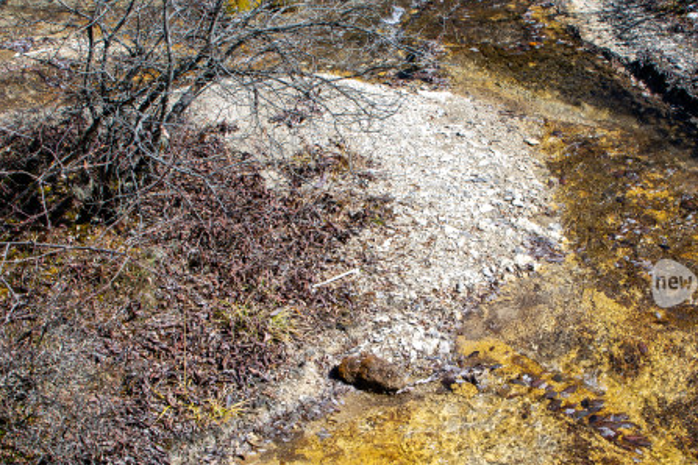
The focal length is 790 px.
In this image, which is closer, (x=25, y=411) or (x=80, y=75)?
(x=25, y=411)

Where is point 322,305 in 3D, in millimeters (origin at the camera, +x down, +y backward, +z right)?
(507, -5460, -183)

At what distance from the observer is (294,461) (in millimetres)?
4563

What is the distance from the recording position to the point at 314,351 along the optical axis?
5.15 meters

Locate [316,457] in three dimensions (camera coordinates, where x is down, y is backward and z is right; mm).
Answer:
(1330, -4580, -193)

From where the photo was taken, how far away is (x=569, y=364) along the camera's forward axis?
5184 mm

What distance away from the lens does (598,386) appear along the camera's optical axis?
16.5 ft

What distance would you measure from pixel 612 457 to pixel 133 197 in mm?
3777

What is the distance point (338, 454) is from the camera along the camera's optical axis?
4.60 meters

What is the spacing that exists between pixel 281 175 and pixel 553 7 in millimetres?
4930

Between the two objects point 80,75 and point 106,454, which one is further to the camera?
point 80,75

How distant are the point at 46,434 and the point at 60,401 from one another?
21cm

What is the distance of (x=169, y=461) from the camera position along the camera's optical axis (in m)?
4.48

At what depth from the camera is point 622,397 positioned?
4941 mm

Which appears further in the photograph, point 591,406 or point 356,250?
point 356,250

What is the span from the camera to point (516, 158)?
716 centimetres

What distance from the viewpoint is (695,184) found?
682 cm

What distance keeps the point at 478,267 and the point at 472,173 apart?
123 centimetres

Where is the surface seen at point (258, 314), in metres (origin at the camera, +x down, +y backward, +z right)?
(0.55, -5.26, -0.60)

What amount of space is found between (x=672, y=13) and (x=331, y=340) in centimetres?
629

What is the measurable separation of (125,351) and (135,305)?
1.34 feet
